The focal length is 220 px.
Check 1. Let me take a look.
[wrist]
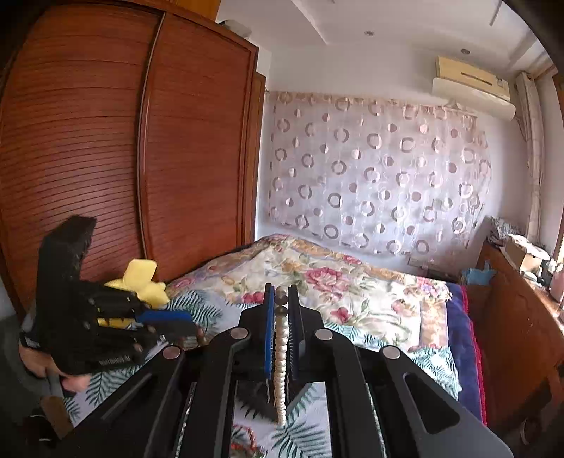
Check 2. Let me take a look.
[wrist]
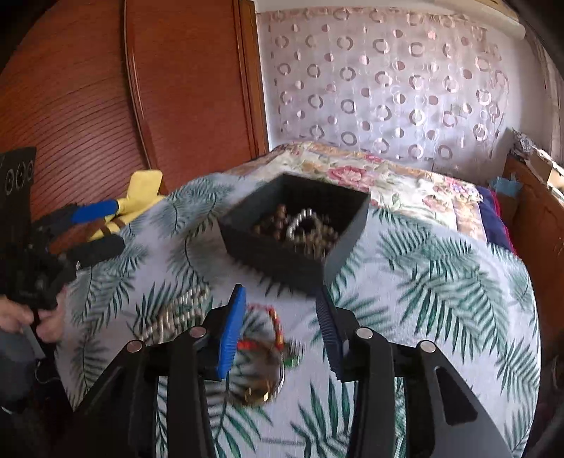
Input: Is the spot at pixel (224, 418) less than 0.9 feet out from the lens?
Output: Yes
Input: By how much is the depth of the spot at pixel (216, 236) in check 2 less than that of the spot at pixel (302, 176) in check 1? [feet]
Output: 6.1 feet
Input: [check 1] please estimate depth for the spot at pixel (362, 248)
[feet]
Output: 6.7 feet
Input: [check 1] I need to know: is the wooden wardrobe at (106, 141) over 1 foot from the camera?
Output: Yes
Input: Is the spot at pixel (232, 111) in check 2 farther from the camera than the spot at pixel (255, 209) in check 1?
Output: No
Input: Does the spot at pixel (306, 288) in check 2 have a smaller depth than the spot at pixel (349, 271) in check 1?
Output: Yes
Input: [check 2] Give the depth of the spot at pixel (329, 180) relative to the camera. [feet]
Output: 3.3 feet
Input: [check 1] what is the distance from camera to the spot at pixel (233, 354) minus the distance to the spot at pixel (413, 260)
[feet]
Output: -5.7 feet
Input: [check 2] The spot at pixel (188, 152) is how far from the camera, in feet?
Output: 3.1 feet
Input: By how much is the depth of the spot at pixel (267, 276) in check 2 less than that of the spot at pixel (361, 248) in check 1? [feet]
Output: 6.0 feet
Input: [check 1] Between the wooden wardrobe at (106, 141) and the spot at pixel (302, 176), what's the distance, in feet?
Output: 6.0 feet
